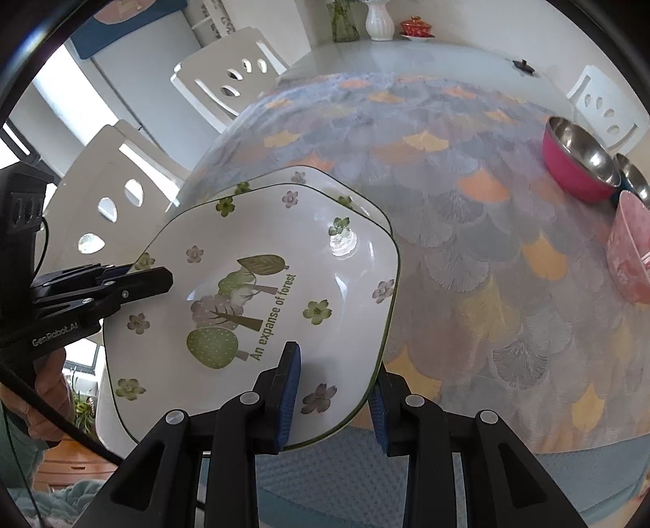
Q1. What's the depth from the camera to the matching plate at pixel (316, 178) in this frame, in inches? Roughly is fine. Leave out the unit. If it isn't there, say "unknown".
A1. 7

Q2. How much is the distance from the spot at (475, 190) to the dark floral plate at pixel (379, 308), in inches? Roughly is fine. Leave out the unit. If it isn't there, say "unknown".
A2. unknown

